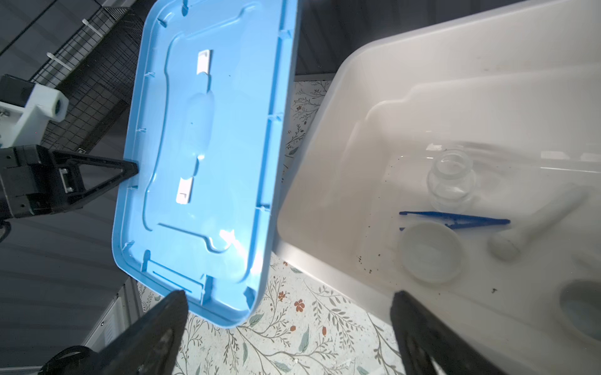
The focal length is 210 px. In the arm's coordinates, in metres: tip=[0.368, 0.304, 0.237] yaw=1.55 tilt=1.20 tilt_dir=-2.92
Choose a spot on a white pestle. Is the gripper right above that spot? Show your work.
White pestle: at (537, 224)
Where the gripper would land: (386, 336)
Error right in the picture ≈ 0.175 m
Error up in the picture ≈ 0.083 m
Picture right, in the arm's axes = (cos(yaw), sin(yaw)) = (cos(1.55), sin(1.55)) = (0.021, 1.000)
Picture up, in the arm's axes = (-sin(yaw), cos(yaw)) = (-1.000, 0.021)
Move = error right · picture right + error up · picture up = 0.175 · (0.021, 1.000) + 0.083 · (-1.000, 0.021) = (-0.079, 0.177) m
Target = tip + move = (0.368, 0.304) + (-0.079, 0.177) = (0.289, 0.481) m
Distance to move = √((-0.079)² + 0.177²) = 0.194 m
Lined up (within 0.02 m)? 0.194 ≥ 0.02, so no
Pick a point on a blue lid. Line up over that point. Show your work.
Blue lid: at (208, 146)
Where the gripper would land: (386, 336)
Error right in the picture ≈ -0.088 m
Error up in the picture ≈ 0.139 m
Picture right, in the arm's axes = (cos(yaw), sin(yaw)) = (cos(1.55), sin(1.55)) = (0.021, 1.000)
Picture up, in the arm's axes = (-sin(yaw), cos(yaw)) = (-1.000, 0.021)
Move = error right · picture right + error up · picture up = -0.088 · (0.021, 1.000) + 0.139 · (-1.000, 0.021) = (-0.141, -0.085) m
Target = tip + move = (0.368, 0.304) + (-0.141, -0.085) = (0.227, 0.219) m
Distance to move = √((-0.141)² + (-0.085)²) = 0.165 m
Already lined up (within 0.02 m)? 0.165 ≥ 0.02, so no
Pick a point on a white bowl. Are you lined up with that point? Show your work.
White bowl: at (431, 252)
Where the gripper would land: (386, 336)
Error right in the picture ≈ 0.075 m
Error up in the picture ≈ 0.077 m
Picture right, in the arm's axes = (cos(yaw), sin(yaw)) = (cos(1.55), sin(1.55)) = (0.021, 1.000)
Picture up, in the arm's axes = (-sin(yaw), cos(yaw)) = (-1.000, 0.021)
Move = error right · picture right + error up · picture up = 0.075 · (0.021, 1.000) + 0.077 · (-1.000, 0.021) = (-0.075, 0.077) m
Target = tip + move = (0.368, 0.304) + (-0.075, 0.077) = (0.293, 0.381) m
Distance to move = √((-0.075)² + 0.077²) = 0.107 m
Lined up (within 0.02 m)? 0.107 ≥ 0.02, so no
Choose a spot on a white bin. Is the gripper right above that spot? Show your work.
White bin: at (423, 65)
Where the gripper would land: (386, 336)
Error right in the picture ≈ 0.122 m
Error up in the picture ≈ 0.199 m
Picture right, in the arm's axes = (cos(yaw), sin(yaw)) = (cos(1.55), sin(1.55)) = (0.021, 1.000)
Picture up, in the arm's axes = (-sin(yaw), cos(yaw)) = (-1.000, 0.021)
Move = error right · picture right + error up · picture up = 0.122 · (0.021, 1.000) + 0.199 · (-1.000, 0.021) = (-0.196, 0.126) m
Target = tip + move = (0.368, 0.304) + (-0.196, 0.126) = (0.172, 0.430) m
Distance to move = √((-0.196)² + 0.126²) = 0.233 m
Lined up (within 0.02 m)? 0.233 ≥ 0.02, so no
